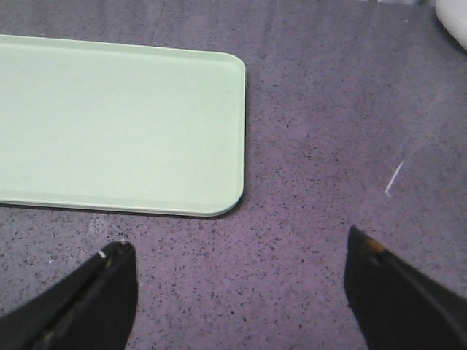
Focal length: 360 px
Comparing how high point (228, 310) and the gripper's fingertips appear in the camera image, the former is lower.
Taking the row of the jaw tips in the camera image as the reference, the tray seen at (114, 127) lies above it.
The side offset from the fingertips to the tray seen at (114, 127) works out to 5.2 inches left.
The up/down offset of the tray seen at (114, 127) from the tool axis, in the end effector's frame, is 1.0 inches down.
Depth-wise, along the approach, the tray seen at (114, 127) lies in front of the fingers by 11.1 inches.
